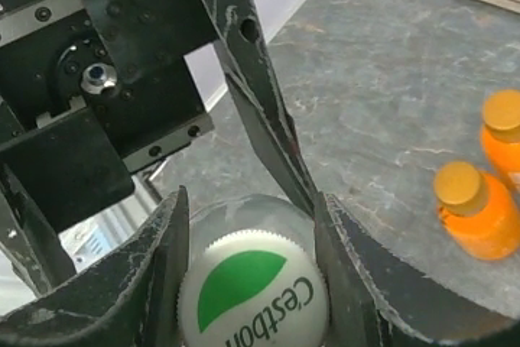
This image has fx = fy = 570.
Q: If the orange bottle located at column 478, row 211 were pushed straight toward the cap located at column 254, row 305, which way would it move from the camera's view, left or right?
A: left
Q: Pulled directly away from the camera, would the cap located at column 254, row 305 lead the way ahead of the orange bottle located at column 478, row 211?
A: no
